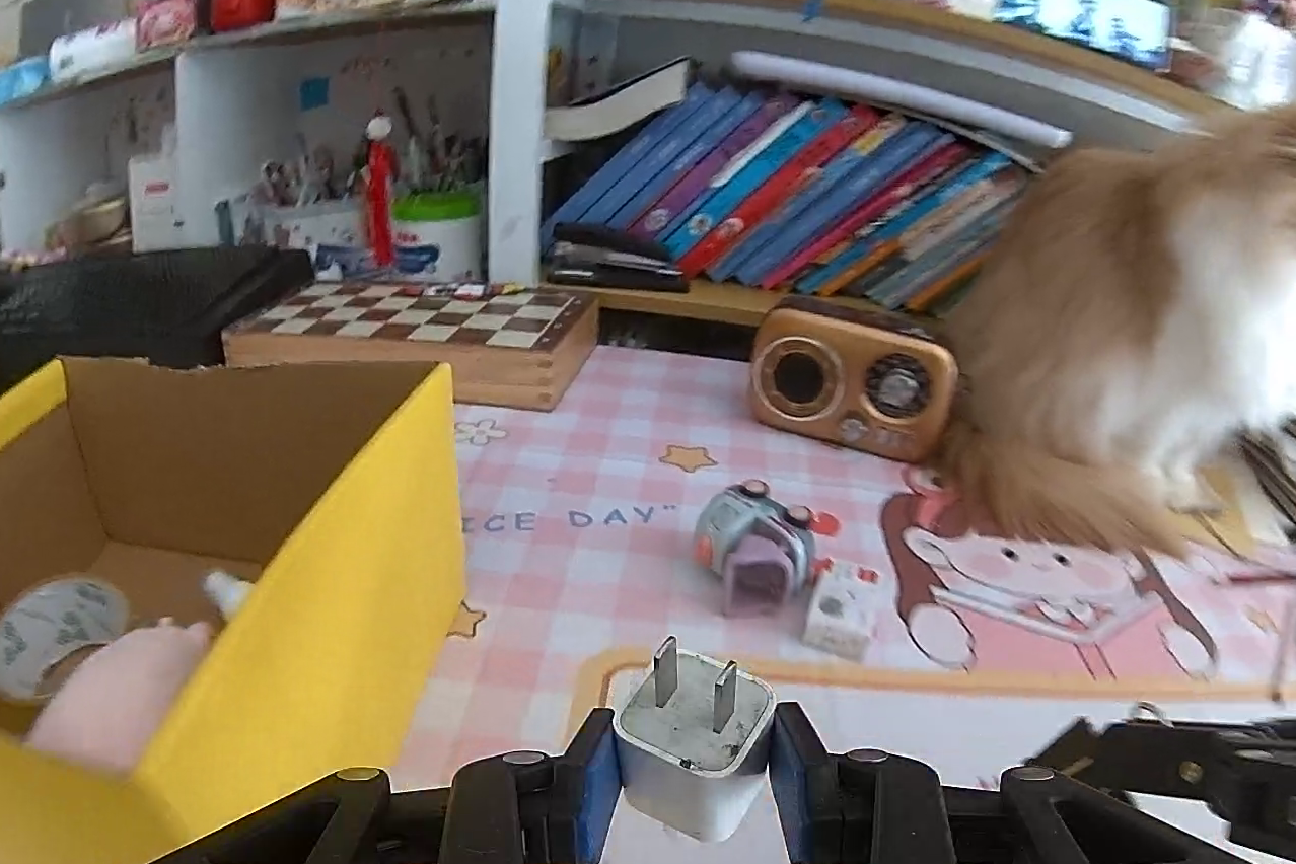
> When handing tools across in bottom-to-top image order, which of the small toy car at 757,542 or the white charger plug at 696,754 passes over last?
The small toy car.
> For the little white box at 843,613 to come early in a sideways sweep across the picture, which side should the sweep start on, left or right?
Right.
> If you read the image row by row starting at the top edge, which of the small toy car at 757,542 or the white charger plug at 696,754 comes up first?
The small toy car.
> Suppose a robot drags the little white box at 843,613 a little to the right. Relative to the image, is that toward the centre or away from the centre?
Away from the centre.
